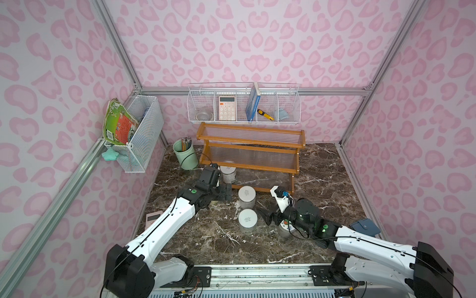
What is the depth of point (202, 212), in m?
0.93
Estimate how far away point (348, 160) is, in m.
1.20
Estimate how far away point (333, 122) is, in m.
1.16
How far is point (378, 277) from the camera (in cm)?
53.7
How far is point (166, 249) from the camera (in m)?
0.82
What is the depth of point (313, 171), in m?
1.09
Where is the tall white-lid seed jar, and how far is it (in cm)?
(247, 194), 88.1 cm
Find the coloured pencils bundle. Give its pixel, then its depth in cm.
(186, 142), 100.9 cm
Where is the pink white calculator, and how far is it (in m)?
(227, 105), 0.956 m
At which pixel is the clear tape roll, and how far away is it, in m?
(203, 116), 0.980 m
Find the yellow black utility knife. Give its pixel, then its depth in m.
(260, 111), 1.000 m
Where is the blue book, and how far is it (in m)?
(253, 102), 0.887 m
